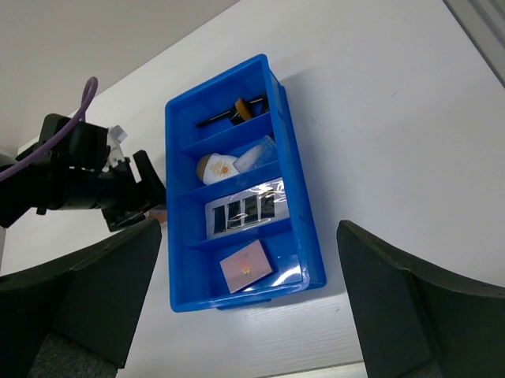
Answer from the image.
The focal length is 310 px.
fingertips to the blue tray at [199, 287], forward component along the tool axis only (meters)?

0.098 m in the pointing direction.

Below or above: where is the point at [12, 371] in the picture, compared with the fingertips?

In the picture, the point at [12, 371] is below the fingertips.

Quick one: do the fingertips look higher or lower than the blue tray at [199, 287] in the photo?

The fingertips are higher in the photo.

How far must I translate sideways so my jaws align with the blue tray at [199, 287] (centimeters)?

My estimate is 8.4 cm left.

